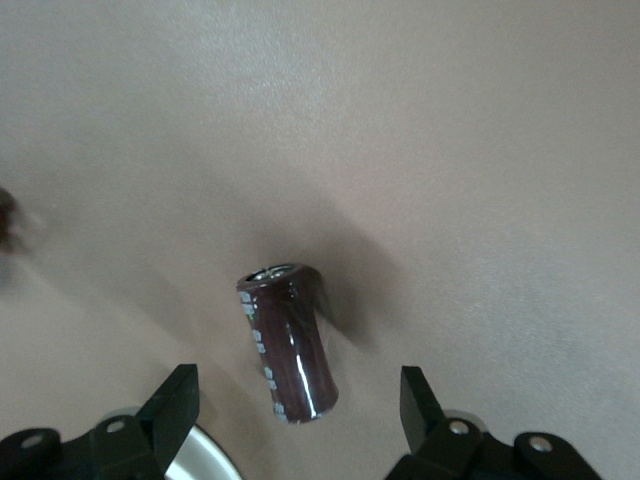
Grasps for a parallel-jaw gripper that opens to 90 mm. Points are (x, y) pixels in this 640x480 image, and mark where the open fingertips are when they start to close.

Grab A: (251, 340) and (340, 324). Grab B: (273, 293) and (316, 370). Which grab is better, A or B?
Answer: A

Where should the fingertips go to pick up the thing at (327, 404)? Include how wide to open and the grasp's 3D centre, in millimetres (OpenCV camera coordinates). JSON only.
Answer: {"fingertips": [[245, 345], [346, 321]], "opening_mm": 48, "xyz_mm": [-13, 40, 175]}

